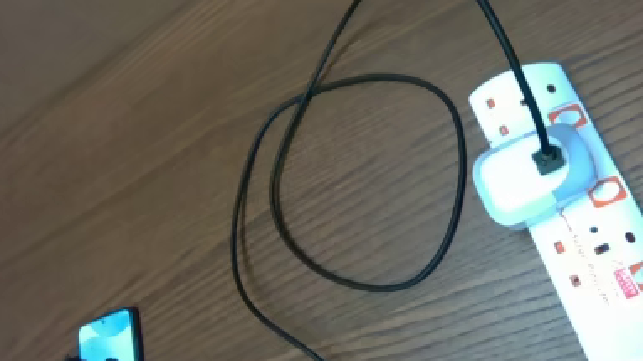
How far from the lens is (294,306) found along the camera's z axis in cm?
44.7

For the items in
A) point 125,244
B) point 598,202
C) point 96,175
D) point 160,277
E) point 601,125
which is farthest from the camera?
point 96,175

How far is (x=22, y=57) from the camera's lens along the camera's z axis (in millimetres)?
618

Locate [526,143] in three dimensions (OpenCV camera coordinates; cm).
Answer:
(12.3, -2.2, 31.5)

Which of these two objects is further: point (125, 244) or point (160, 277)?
point (125, 244)

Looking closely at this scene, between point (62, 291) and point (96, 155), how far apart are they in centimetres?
14.8

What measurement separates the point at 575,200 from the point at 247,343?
288 millimetres

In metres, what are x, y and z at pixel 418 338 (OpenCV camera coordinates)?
(0.071, 0.114, 0.385)

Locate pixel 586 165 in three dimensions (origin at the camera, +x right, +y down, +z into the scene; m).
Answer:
(0.153, -0.009, 0.300)

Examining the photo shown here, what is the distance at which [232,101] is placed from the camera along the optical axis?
21.05 inches

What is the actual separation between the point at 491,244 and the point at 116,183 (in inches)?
15.81

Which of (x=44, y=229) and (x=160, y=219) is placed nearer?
(x=160, y=219)

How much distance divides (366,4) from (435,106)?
0.121 m

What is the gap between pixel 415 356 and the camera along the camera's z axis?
38.4 centimetres

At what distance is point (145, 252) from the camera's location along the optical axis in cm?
55.0

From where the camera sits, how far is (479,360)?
0.359 meters

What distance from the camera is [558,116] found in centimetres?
34.2

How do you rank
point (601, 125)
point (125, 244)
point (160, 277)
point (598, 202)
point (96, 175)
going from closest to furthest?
point (598, 202), point (601, 125), point (160, 277), point (125, 244), point (96, 175)

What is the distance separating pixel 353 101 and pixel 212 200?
0.164 meters

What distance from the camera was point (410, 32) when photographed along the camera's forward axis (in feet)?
1.463

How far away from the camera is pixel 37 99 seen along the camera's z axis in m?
0.687

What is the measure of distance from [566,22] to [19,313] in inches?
24.59

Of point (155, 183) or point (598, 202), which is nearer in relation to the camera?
point (598, 202)
